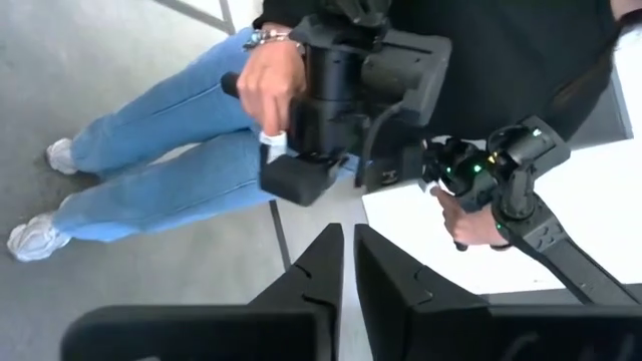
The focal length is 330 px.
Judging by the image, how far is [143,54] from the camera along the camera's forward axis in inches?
50.15

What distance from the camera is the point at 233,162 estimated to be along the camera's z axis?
59.2cm

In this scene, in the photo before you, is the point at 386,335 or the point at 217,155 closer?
the point at 386,335

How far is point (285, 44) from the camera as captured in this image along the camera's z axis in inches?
11.52

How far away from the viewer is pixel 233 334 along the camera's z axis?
35 millimetres

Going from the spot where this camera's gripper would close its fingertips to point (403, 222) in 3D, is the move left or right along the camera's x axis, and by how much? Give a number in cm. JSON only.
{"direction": "right", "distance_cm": 67.8}

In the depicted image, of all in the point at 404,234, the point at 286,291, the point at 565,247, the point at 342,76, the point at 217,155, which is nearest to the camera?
the point at 286,291

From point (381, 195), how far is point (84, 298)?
2.30m

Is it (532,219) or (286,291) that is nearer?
(286,291)

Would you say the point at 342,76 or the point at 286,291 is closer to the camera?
the point at 286,291

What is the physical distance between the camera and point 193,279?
1.18 m

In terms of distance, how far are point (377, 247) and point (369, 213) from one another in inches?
112.40

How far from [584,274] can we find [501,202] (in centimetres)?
12.4

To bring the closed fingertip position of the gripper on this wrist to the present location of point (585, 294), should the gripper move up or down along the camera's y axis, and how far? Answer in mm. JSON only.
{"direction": "down", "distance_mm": 111}

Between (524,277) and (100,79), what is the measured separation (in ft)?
9.32

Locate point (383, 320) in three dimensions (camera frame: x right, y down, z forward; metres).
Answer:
(0.014, 0.031, 0.074)

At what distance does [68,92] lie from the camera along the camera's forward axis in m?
0.99

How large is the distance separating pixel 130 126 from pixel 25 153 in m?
0.41

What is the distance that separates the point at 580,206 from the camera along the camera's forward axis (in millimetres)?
2450

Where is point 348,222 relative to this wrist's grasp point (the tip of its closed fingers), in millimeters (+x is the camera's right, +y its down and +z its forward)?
(184, 277, 2375)

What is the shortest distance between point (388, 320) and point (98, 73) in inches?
52.87

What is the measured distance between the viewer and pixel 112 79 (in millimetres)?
1130

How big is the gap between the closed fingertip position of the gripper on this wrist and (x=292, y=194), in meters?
0.15

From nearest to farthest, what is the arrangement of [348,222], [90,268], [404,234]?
1. [90,268]
2. [348,222]
3. [404,234]

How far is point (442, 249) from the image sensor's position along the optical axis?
8.713 feet

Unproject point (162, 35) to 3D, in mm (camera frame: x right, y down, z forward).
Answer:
(-691, -634, 1382)

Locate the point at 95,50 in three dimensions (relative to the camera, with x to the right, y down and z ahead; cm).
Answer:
(-77.8, -45.4, 110.0)
